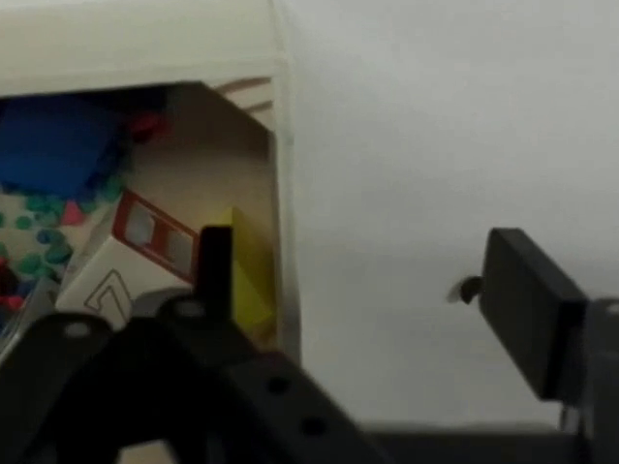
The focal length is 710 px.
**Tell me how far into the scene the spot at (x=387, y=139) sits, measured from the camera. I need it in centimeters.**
About 22.3 cm.

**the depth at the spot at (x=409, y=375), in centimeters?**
About 27.2 cm.

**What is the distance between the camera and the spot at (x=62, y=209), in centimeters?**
About 21.7 cm.

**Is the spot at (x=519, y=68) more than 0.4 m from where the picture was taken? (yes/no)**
No.

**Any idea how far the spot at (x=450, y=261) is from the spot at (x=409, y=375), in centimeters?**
About 5.1 cm.

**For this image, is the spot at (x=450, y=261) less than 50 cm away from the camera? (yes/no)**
Yes.

